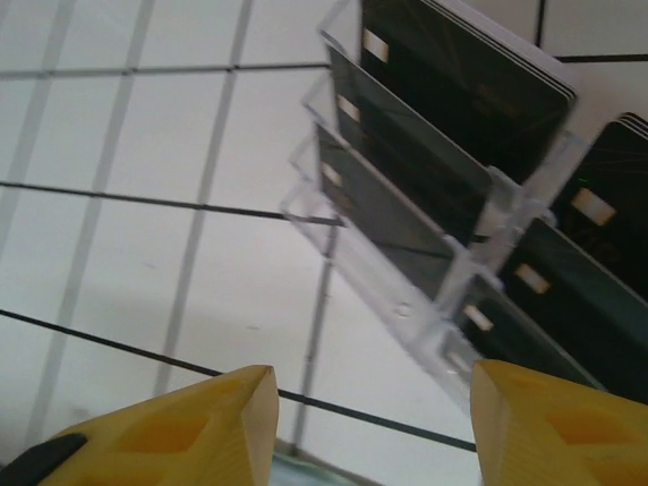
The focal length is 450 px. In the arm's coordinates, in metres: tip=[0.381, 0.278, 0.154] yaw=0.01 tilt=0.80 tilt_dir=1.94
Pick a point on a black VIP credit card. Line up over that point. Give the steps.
Black VIP credit card: at (605, 329)
Where the gripper would land: (469, 361)
Gap right in the picture ≈ 0.054 m
Gap up in the picture ≈ 0.012 m
Picture right, in the arm's axes = (cos(yaw), sin(yaw)) = (cos(0.01), sin(0.01)) = (1.000, 0.010)
Picture up, in the arm's axes = (-sin(yaw), cos(yaw)) = (-0.010, 1.000)
Move = gap right × picture right + gap up × picture up = 0.054 × (1.000, 0.010) + 0.012 × (-0.010, 1.000) = (0.054, 0.013) m
New position = tip + move = (0.381, 0.278) + (0.054, 0.013) = (0.435, 0.291) m
Distance to move = √(0.054² + 0.013²) = 0.056 m
Lined up to begin with (within 0.02 m)? 0.056 ≥ 0.02, so no
